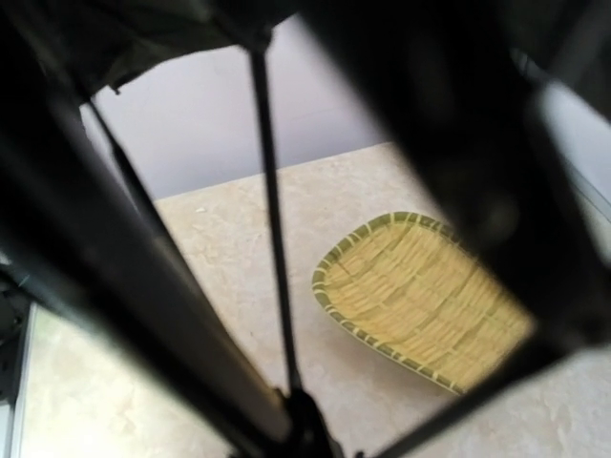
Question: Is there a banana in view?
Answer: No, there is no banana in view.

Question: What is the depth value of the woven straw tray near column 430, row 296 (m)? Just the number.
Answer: 0.488

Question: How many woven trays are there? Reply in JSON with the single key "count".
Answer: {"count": 1}

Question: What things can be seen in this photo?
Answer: A woven tray with a green rim, a pale marbled surface, a plain light wall and dark, blurry gripper parts close to the camera can be seen.

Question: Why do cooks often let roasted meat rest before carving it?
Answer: Resting helps the meat hold on to its juices, so less runs out when it is cut.

